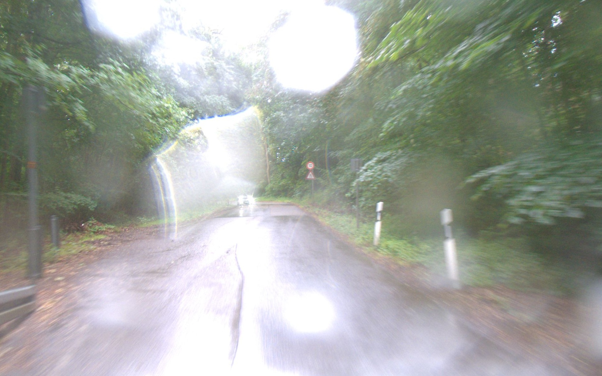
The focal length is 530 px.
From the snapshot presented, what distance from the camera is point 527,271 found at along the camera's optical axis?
8.86 metres

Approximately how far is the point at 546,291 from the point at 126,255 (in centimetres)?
935

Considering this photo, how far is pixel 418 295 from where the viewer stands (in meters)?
7.85

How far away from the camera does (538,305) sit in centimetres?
693

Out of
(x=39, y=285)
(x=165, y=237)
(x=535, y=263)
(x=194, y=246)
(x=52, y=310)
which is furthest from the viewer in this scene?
(x=165, y=237)

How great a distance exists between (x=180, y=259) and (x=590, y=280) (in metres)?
8.13

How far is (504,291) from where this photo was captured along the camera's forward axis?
25.6 ft

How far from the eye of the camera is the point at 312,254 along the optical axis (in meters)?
12.9

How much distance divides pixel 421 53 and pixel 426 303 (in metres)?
5.74

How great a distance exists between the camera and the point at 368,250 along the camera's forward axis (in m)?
13.4

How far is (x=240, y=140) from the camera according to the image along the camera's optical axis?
7261cm

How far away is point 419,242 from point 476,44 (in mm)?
7315

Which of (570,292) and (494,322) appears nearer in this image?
(494,322)

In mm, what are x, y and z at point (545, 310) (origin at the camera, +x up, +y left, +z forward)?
(-1471, -3090, 6705)

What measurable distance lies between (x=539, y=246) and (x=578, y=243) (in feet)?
2.72

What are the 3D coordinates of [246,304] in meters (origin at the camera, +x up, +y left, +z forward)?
(-1.48, 0.73, 7.14)

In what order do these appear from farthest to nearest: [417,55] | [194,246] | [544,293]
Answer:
[194,246]
[417,55]
[544,293]

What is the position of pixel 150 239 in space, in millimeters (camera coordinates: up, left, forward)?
(-1588, 4816, 17143)

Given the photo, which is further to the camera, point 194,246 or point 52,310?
point 194,246

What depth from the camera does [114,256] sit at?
13.0 metres

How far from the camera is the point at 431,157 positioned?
18.2m

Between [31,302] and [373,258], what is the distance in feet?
24.1

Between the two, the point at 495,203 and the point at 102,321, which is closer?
the point at 102,321
